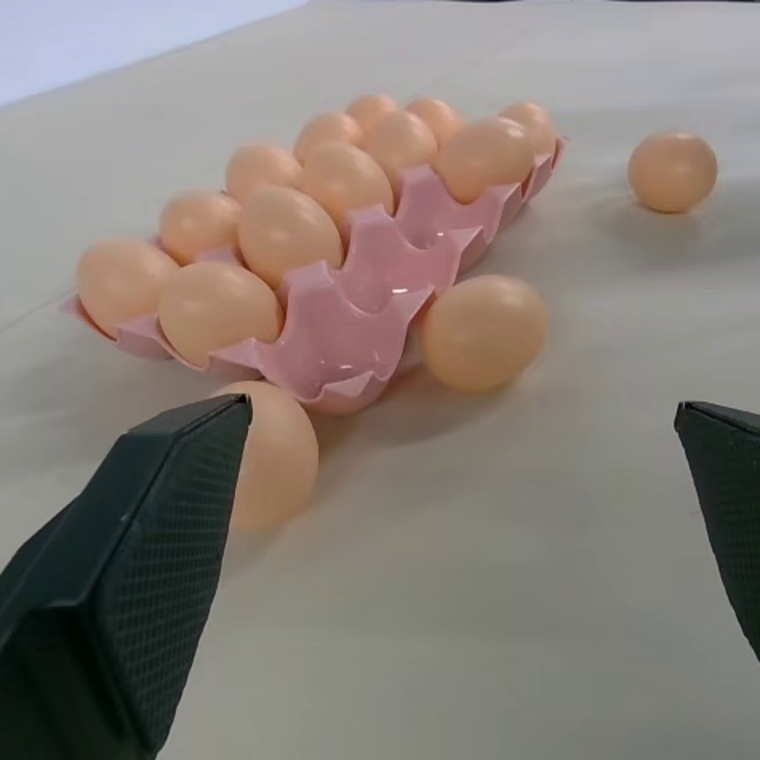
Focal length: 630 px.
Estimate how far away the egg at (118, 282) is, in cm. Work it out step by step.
Physical span ≈ 3.4 cm
Opposite edges: (87, 314), (154, 247)
Apparent span = √((154 − 87)² + (314 − 247)²) = 95 px
Depth = focal length × physical span / apparent span = 630 × 3.4 / 95 = 22.5 cm
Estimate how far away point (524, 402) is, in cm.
22.4
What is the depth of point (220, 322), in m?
0.21
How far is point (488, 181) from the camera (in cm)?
30.1
